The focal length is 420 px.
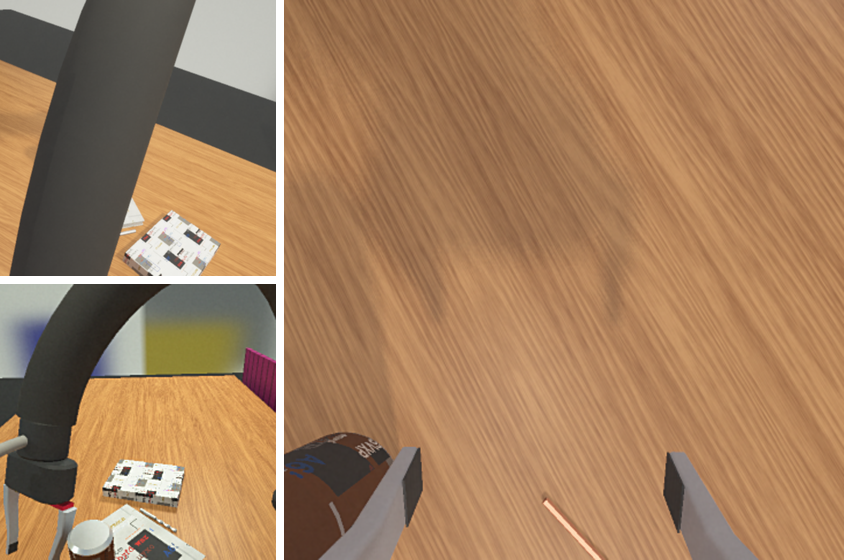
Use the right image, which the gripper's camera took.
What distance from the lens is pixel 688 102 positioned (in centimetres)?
21.2

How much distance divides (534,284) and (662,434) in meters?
0.09

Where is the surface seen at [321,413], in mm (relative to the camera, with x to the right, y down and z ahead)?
(-111, 61, 186)

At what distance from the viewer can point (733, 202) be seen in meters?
0.21

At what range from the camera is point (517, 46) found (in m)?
0.21

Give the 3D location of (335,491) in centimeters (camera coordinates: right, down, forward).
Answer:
(-7.6, 7.0, 13.5)

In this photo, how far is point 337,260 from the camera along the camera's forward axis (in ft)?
0.64

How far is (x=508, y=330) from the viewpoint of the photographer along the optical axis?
19.4 cm

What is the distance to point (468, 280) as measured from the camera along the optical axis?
19.6 cm

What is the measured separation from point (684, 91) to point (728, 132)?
1.17 inches

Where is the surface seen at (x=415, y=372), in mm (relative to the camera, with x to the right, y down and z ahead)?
(-69, 43, 190)

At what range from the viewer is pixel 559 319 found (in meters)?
0.20

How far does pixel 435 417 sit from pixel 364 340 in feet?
0.16

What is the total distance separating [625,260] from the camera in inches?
7.89

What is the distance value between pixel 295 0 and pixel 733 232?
0.25 meters

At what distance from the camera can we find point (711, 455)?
7.50 inches
